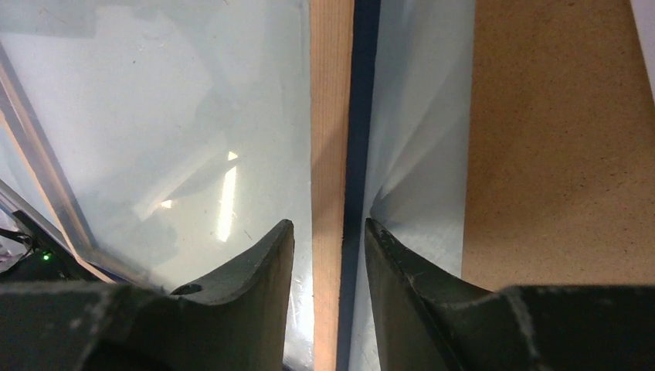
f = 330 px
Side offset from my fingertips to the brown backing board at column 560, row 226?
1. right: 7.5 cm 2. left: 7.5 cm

1

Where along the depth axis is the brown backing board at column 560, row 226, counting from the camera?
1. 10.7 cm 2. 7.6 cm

1

